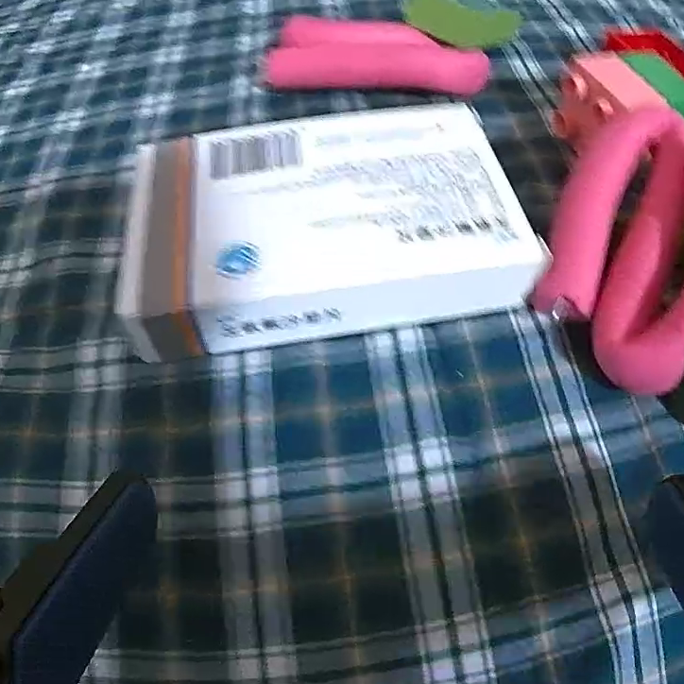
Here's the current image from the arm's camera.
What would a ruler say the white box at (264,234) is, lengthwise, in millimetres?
close to 100 millimetres
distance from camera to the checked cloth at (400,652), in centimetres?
Its depth is about 10.0 centimetres.
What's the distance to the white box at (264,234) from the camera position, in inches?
The depth is 5.3 inches.
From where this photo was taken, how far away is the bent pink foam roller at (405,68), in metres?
The bent pink foam roller at (405,68) sits about 0.199 metres away.
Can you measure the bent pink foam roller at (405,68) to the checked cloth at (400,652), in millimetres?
Best guess: 183 millimetres.
